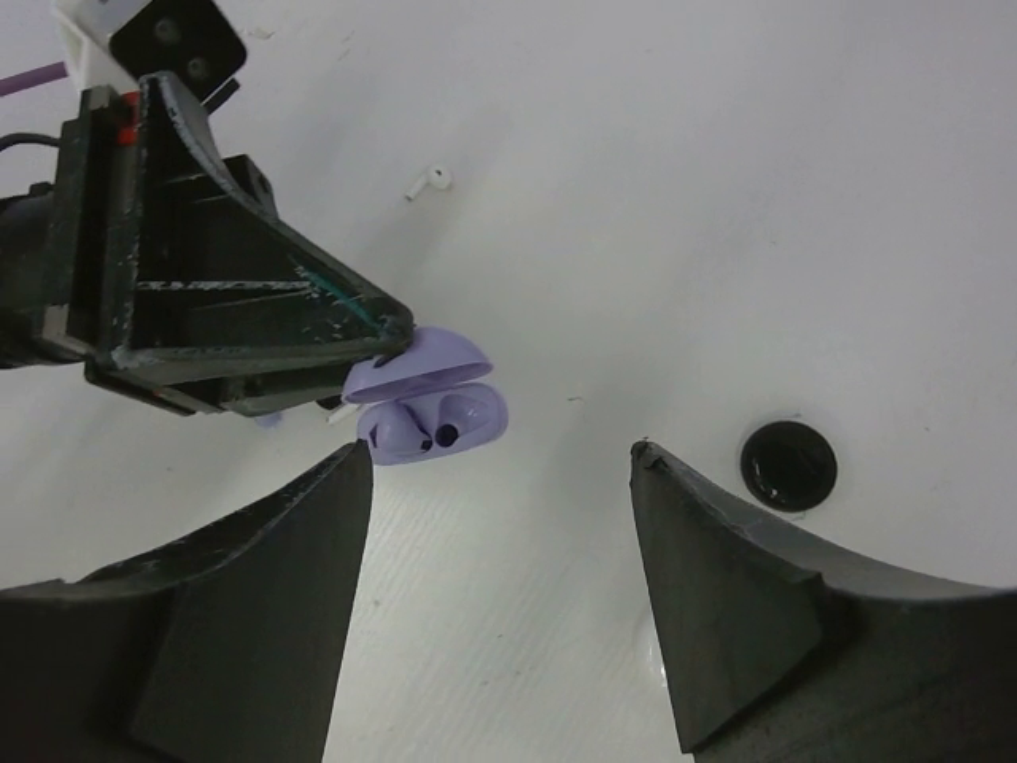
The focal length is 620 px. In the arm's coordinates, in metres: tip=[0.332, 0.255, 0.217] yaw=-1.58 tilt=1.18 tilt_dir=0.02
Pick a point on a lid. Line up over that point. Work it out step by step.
Lid: at (442, 358)
Spot straight below the gripper: (530, 518)
Error right in the image ~ -0.019 m
Error up in the image ~ 0.032 m
Image right, in the arm's axes = (cos(yaw), sin(yaw)) = (cos(-1.58), sin(-1.58)) = (-0.009, -1.000)
Image up, in the arm's axes = (-sin(yaw), cos(yaw)) = (1.000, -0.009)
Move = error right * image right + error up * image up = -0.019 * (-0.009, -1.000) + 0.032 * (1.000, -0.009) = (0.032, 0.019) m
New position = tip + move = (0.332, 0.255) + (0.032, 0.019) = (0.364, 0.274) m
Length of the move = sqrt(0.032**2 + 0.019**2) = 0.037 m
Lined up before moving (within 0.02 m)? 0.037 >= 0.02, so no
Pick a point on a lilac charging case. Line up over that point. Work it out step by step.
Lilac charging case: at (464, 417)
Spot straight below the gripper: (530, 518)
Error right in the image ~ -0.015 m
Error up in the image ~ 0.019 m
Image right, in the arm's axes = (cos(yaw), sin(yaw)) = (cos(-1.58), sin(-1.58)) = (-0.009, -1.000)
Image up, in the arm's axes = (-sin(yaw), cos(yaw)) = (1.000, -0.009)
Move = error right * image right + error up * image up = -0.015 * (-0.009, -1.000) + 0.019 * (1.000, -0.009) = (0.019, 0.015) m
New position = tip + move = (0.332, 0.255) + (0.019, 0.015) = (0.351, 0.270) m
Length of the move = sqrt(0.019**2 + 0.015**2) = 0.024 m
Lined up before moving (within 0.02 m)? 0.024 >= 0.02, so no
